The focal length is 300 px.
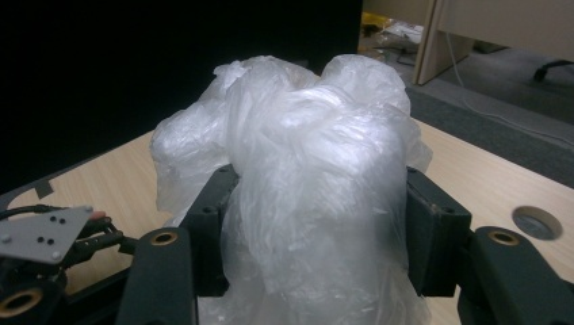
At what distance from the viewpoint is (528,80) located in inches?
66.88

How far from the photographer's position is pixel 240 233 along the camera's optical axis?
0.265ft

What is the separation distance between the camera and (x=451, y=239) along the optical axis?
0.071 metres

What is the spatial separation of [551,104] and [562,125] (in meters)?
0.174

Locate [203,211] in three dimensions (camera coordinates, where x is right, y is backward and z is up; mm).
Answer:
(-20, -73, -12)

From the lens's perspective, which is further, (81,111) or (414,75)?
(414,75)

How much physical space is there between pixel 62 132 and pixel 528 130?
6.517ft

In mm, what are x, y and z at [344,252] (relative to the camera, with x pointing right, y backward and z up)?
(15, -76, -23)

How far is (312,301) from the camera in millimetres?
75

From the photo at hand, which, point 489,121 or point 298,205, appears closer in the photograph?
point 298,205

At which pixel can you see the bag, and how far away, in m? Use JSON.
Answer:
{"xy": [305, 156], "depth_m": 0.082}

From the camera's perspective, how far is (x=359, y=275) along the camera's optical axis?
76 mm

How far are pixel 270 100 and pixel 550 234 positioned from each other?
16.32 inches

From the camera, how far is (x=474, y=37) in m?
1.451

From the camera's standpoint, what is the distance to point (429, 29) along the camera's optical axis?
1.539m

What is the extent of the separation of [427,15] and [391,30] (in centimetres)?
70.3

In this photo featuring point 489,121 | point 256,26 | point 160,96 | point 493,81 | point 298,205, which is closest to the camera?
point 298,205

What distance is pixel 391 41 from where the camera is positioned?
2.163 meters
